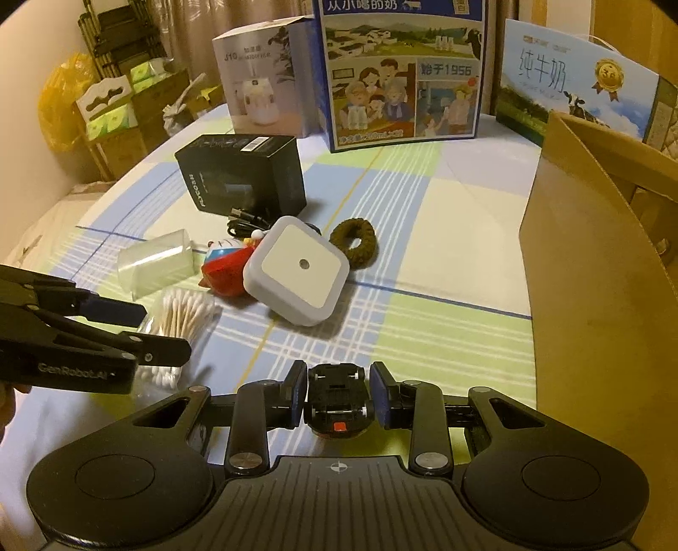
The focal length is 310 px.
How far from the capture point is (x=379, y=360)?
201mm

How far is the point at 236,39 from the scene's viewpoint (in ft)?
1.051

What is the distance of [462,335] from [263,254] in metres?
0.144

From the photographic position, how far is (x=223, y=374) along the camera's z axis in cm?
20.2

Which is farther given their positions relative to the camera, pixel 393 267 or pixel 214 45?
pixel 214 45

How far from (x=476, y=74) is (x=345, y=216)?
0.283 metres

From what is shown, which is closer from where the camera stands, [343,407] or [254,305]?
[343,407]

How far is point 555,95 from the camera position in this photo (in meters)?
0.309

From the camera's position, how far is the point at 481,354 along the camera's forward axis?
19.5cm

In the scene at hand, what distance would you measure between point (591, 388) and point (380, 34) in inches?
15.03

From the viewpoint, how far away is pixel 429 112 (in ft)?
1.178

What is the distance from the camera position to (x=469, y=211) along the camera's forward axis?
0.290 meters

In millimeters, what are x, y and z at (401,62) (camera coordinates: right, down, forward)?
(78, -277, 301)

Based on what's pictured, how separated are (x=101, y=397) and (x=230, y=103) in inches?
17.37

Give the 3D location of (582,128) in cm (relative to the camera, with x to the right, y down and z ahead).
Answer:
(18.6, -12.5, 16.1)

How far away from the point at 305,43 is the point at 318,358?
393mm

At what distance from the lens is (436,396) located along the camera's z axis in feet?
0.284

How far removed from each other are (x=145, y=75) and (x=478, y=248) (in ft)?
4.901

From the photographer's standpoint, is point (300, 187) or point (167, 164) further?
point (167, 164)

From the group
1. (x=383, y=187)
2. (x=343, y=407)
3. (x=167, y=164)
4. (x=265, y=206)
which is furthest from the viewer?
(x=167, y=164)

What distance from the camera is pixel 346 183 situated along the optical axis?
0.337 metres

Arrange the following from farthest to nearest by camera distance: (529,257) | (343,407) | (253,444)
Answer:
(529,257) → (343,407) → (253,444)

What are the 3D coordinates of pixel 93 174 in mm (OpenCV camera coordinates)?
(-1160, -571, 1111)
